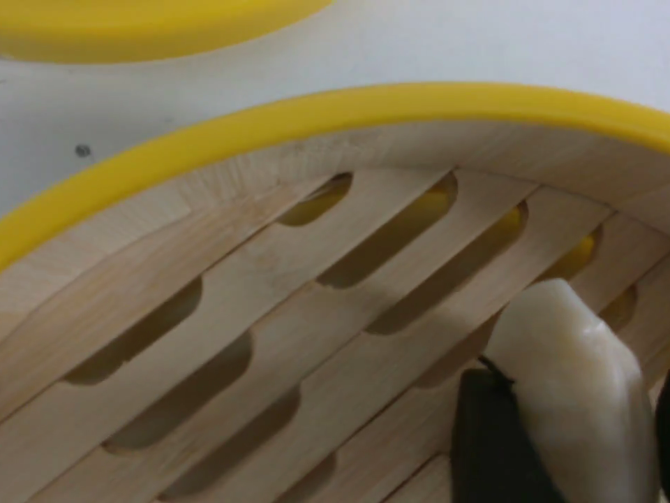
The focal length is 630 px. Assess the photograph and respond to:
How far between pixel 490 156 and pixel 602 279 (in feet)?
0.126

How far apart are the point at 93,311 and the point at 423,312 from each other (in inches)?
2.60

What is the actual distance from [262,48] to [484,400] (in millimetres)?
107

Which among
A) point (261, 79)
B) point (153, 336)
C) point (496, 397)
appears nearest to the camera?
point (496, 397)

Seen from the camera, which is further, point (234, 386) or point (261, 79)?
point (261, 79)

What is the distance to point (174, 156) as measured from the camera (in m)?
0.092

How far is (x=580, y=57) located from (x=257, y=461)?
137 millimetres

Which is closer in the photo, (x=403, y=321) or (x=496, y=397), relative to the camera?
(x=496, y=397)

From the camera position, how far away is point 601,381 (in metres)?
0.102

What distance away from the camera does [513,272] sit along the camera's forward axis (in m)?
0.135

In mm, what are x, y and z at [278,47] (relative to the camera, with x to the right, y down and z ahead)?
(-14, -52, 163)

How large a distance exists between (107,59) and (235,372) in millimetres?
84

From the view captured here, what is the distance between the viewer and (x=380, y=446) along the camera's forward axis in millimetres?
127

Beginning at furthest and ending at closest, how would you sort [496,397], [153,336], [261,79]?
[261,79] > [153,336] > [496,397]

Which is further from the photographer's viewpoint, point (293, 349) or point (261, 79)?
point (261, 79)

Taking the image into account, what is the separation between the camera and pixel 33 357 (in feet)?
0.387

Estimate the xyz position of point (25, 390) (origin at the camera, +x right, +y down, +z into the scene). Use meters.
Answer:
(-0.058, 0.026, 0.118)

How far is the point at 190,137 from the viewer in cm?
9.2

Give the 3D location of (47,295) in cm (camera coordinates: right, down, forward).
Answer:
(-5.4, 0.8, 11.8)

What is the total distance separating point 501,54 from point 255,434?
0.120m

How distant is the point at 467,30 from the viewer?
0.574 feet

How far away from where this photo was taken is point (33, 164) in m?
0.153

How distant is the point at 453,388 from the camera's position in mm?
130
